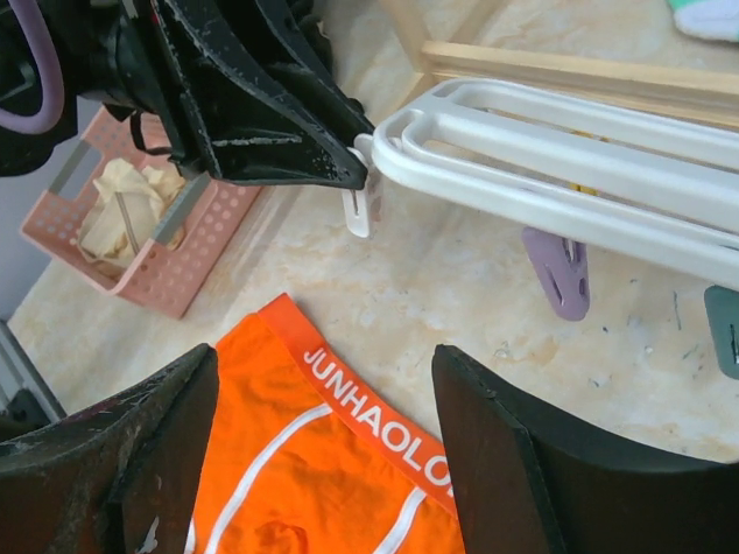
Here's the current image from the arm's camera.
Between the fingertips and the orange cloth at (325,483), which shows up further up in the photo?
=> the fingertips
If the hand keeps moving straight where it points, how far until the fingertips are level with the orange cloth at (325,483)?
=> about 3.4 cm
